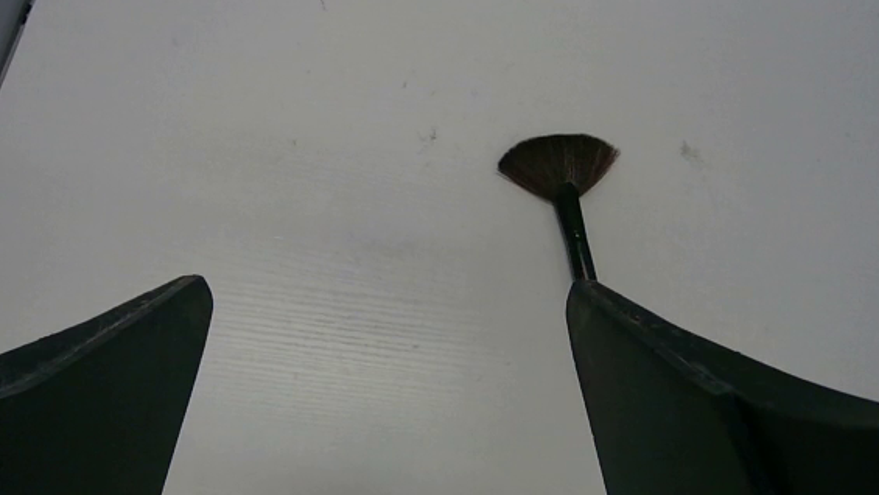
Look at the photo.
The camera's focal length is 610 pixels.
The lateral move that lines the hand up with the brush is 10.5 cm to the right.
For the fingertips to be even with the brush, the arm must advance 21.3 cm.
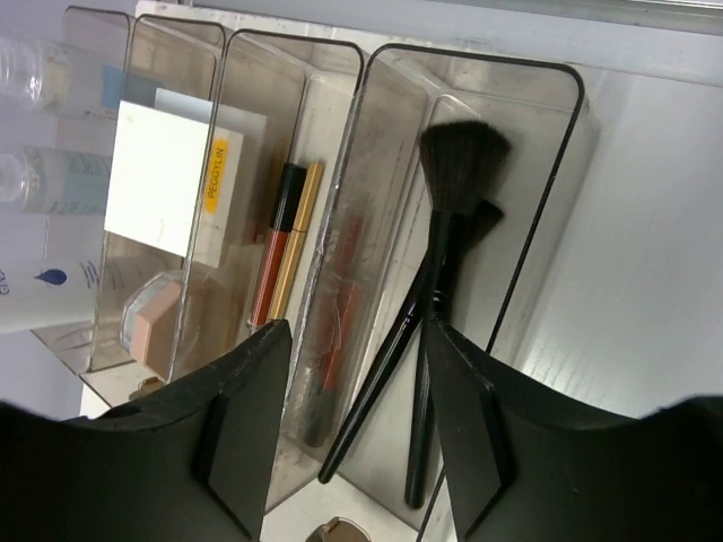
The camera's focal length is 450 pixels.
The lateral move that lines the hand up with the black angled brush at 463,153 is 4.7 cm to the right.
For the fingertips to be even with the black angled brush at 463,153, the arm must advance 8.9 cm.
